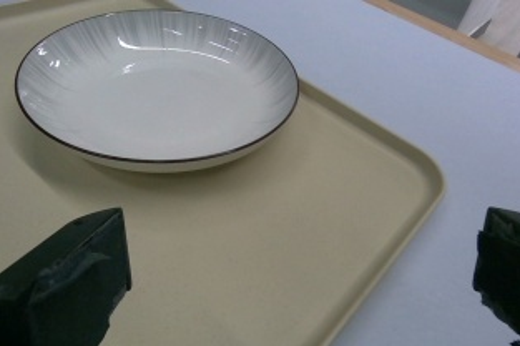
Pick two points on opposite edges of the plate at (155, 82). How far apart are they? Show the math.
Real span ≈ 17.3 cm
Edge pixels: (15, 91), (298, 91)
Apparent span = 298 - 15 = 283 px
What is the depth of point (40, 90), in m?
0.230
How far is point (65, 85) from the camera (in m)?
0.251
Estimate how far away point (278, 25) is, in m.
0.386
